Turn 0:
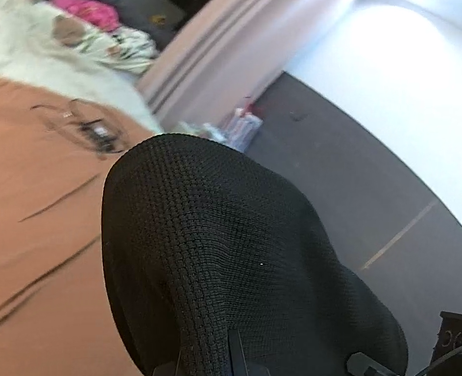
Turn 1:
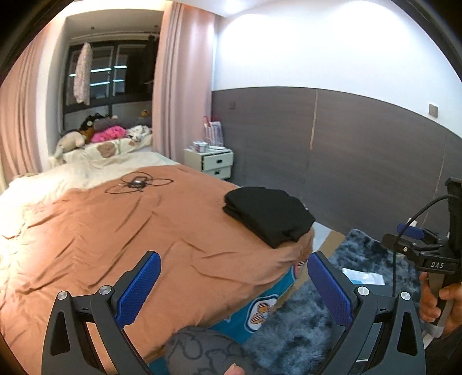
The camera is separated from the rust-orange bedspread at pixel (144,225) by 0.611 metres.
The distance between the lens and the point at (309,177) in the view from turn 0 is 1.650 metres.
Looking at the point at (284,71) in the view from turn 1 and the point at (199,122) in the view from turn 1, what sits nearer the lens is the point at (284,71) in the view from turn 1.
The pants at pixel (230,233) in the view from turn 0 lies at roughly 0.122 metres from the camera.
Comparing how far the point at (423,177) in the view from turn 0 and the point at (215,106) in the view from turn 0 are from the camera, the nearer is the point at (423,177) in the view from turn 0.
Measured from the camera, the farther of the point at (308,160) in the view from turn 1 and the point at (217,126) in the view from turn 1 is the point at (217,126) in the view from turn 1.
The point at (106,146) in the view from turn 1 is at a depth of 1.334 metres.
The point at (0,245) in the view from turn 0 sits 0.318 metres from the camera.
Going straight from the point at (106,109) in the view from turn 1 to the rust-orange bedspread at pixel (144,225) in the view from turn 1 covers 2.186 metres.
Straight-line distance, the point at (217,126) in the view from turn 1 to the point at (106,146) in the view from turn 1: 1.219 metres.
